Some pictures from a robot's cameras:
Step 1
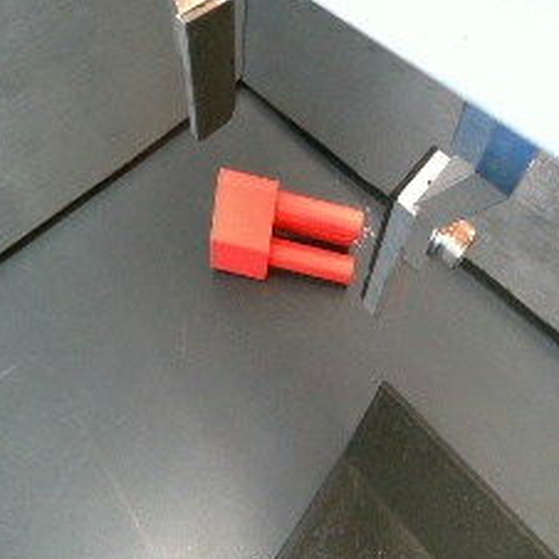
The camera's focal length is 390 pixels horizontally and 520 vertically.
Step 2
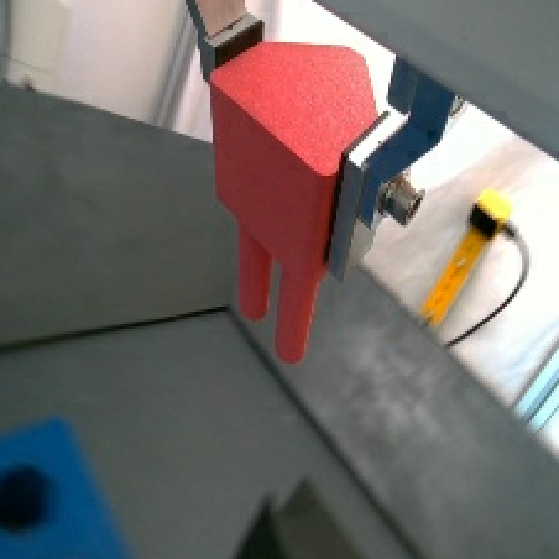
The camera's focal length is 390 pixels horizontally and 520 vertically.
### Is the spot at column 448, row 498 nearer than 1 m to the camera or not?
Yes.

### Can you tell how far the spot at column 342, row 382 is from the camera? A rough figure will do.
About 0.58 m.

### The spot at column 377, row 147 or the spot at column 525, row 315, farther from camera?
The spot at column 525, row 315.

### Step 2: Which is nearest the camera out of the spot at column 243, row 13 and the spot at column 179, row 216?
The spot at column 243, row 13.

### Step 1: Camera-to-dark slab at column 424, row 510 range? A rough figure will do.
About 0.20 m.

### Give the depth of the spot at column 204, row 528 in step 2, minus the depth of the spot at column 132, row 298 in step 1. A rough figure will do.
0.09 m.

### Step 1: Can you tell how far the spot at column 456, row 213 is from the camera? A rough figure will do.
About 0.10 m.

